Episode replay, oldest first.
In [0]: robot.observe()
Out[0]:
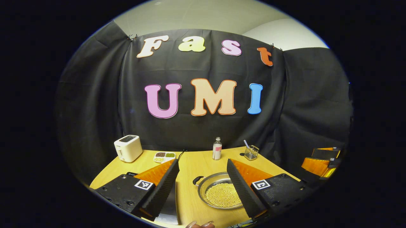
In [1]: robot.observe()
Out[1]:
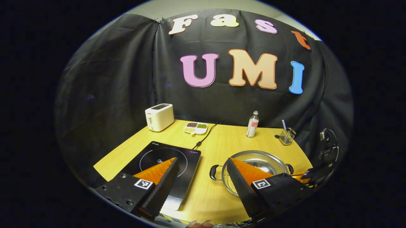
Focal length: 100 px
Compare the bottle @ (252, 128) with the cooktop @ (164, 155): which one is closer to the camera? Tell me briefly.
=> the cooktop
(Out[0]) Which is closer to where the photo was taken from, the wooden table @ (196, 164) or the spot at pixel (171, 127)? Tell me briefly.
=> The wooden table @ (196, 164) is closer.
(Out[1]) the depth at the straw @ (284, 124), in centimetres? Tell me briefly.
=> 48.7 cm from the camera.
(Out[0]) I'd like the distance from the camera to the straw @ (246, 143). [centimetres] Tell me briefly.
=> It's 65.3 cm away.
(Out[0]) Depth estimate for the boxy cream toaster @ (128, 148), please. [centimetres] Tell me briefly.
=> Approximately 48.3 cm.
